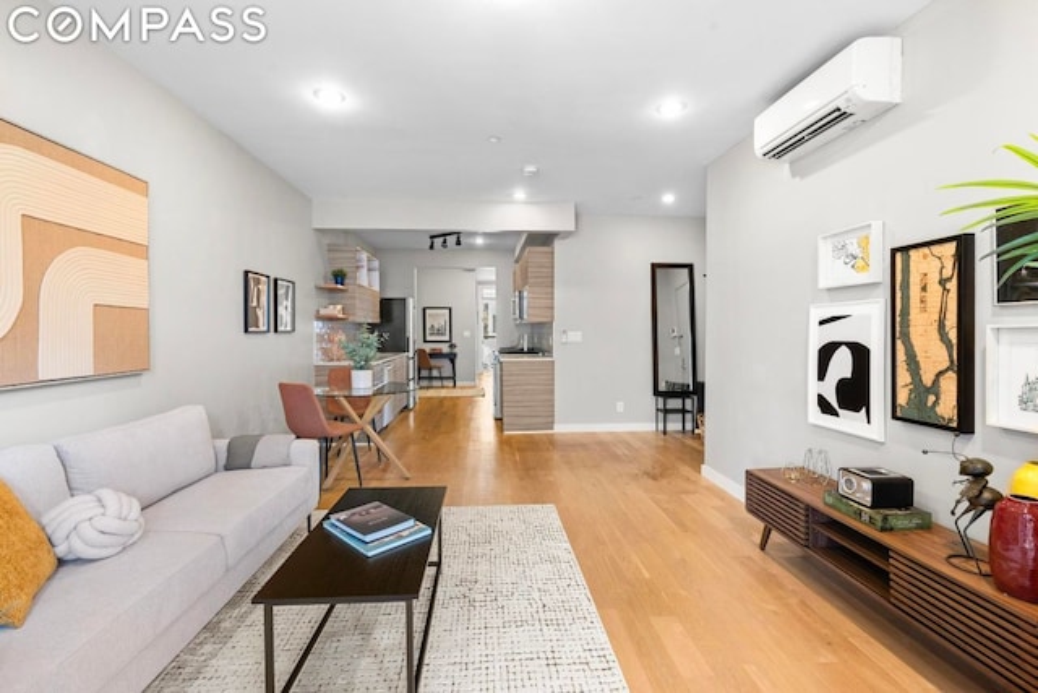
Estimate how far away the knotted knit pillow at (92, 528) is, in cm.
173.3
